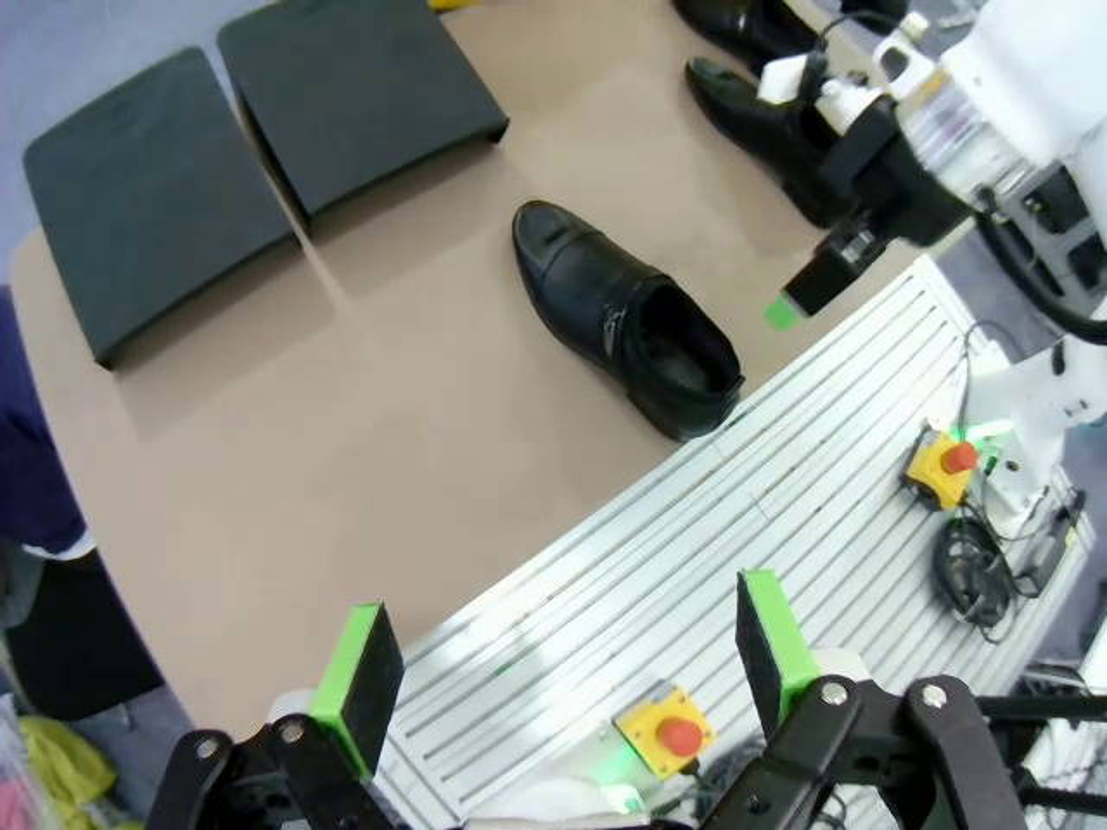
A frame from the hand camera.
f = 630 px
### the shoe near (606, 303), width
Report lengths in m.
0.098

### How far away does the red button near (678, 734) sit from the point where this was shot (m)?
0.541

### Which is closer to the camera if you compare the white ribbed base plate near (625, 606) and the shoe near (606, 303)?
shoe

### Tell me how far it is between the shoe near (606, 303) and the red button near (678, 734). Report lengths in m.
0.403

